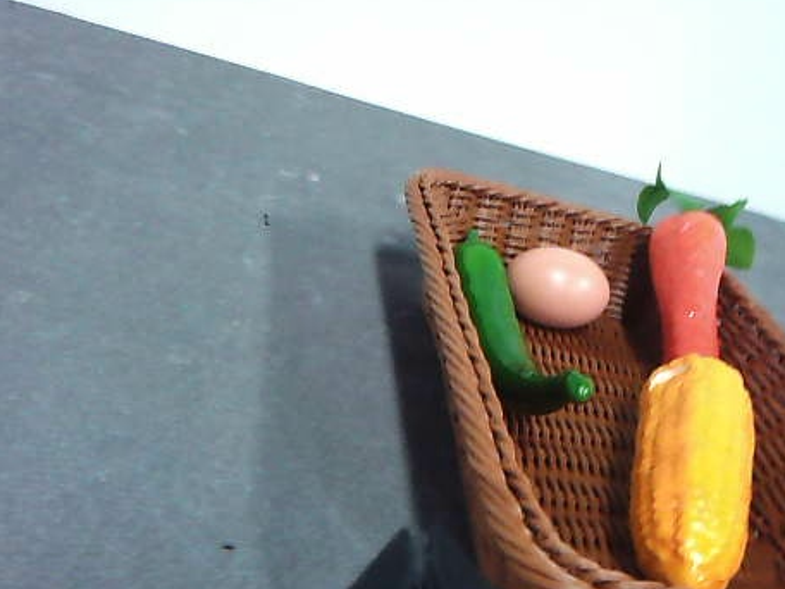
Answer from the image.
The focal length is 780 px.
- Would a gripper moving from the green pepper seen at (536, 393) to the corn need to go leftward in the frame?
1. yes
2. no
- 2.
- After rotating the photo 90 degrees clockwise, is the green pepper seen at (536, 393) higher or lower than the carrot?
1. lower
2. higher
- 2.
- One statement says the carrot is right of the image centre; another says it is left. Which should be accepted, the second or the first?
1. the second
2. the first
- 2.
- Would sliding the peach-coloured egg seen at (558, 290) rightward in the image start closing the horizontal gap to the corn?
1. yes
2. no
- 1.
